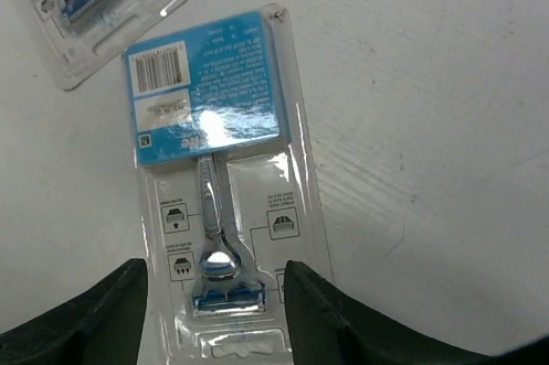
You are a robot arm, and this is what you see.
How far should the jaws open to grab the blister pack at (x=231, y=203)? I need it in mm. Reply in plain English.
Approximately 101 millimeters.
Straight-line distance, the barcode at (x=159, y=68) to the blue printed card at (x=201, y=82)? I need it in mm. Reply in plain English.
It comes to 26 millimeters.
wondering how long the blister pack at (x=231, y=203) is
I need it in mm. Reply in plain English.
Roughly 186 millimeters.
How much is the width of the barcode at (x=159, y=68)? I need it in mm. Reply in plain English.
The barcode at (x=159, y=68): about 30 millimeters.
Give me the width of the blue printed card, please. I need it in mm. Reply in plain English.
Roughly 80 millimeters.
